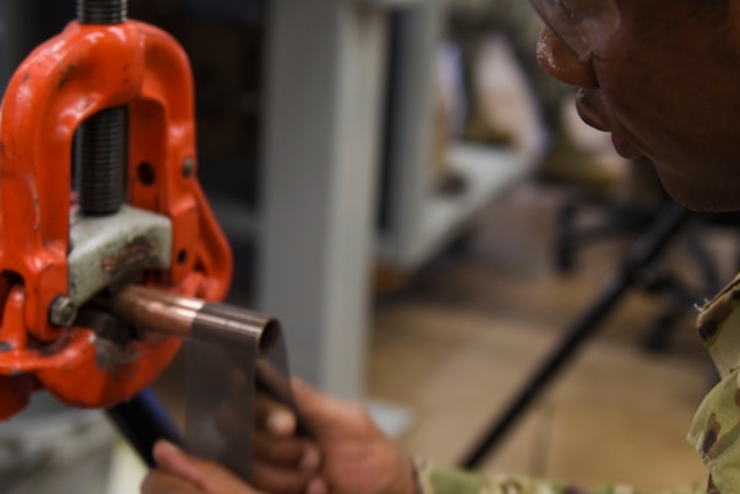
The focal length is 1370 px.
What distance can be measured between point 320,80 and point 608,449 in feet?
2.94

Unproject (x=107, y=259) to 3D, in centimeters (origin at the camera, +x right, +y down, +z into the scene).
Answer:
(-15, 1, 79)

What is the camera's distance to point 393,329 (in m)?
3.05

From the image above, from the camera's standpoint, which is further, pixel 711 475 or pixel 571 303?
pixel 571 303

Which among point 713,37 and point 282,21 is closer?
point 713,37

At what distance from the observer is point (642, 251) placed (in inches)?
79.8

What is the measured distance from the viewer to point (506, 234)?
3.80 m

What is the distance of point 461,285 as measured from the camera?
3373 mm

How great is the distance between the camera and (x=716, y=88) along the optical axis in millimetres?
634

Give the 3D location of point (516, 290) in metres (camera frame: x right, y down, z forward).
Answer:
(0.36, 0.11, 3.36)

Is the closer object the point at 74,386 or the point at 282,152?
the point at 74,386

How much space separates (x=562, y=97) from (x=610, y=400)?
4.61ft

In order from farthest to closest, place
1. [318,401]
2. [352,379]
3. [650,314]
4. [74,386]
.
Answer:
1. [650,314]
2. [352,379]
3. [318,401]
4. [74,386]

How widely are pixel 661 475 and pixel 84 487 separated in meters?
1.02

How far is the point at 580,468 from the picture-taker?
7.89 ft

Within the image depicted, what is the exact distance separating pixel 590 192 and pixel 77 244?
3165mm

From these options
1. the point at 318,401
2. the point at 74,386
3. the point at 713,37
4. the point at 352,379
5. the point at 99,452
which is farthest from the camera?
the point at 352,379

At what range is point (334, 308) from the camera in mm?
2247

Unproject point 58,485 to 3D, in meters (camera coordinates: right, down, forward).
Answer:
(-0.44, 0.33, 1.92)

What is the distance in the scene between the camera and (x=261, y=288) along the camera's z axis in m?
2.29

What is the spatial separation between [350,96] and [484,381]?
858mm

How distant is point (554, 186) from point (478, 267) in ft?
2.53

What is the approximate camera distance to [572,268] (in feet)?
11.6
